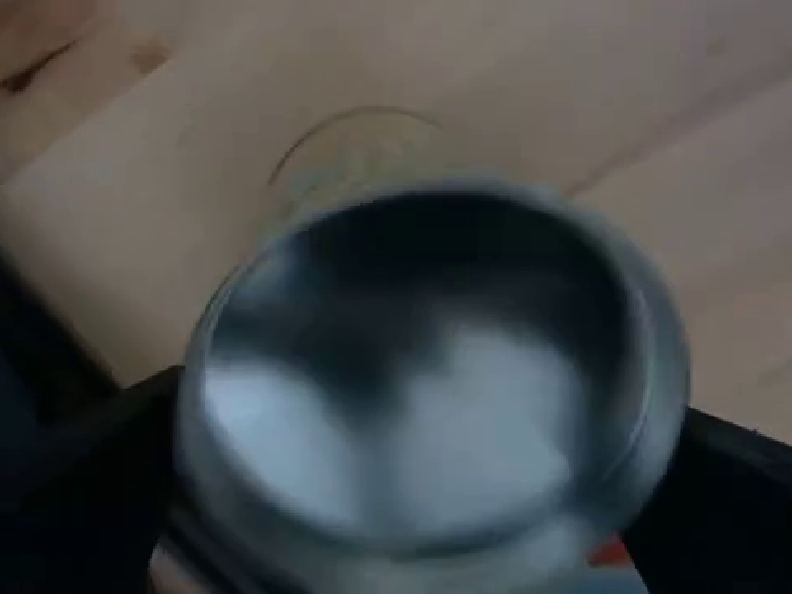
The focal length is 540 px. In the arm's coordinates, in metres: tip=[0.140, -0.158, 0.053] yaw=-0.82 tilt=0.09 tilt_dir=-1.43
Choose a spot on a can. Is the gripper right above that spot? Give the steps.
Can: at (429, 372)
Where the gripper would land: (389, 395)
Error right in the picture: about 0.004 m
Error up in the picture: about 0.016 m
Picture right, in the arm's axes = (cos(yaw), sin(yaw)) = (cos(-0.82), sin(-0.82)) = (0.682, -0.731)
Picture up, in the arm's axes = (-sin(yaw), cos(yaw)) = (0.731, 0.682)
Move = error right * picture right + error up * picture up = 0.004 * (0.682, -0.731) + 0.016 * (0.731, 0.682) = (0.014, 0.008) m
Goal = tip + move = (0.140, -0.158) + (0.014, 0.008) = (0.154, -0.150) m
Length of the move = sqrt(0.014^2 + 0.008^2) = 0.016 m
Lined up (within 0.02 m)? 0.016 < 0.02, so yes
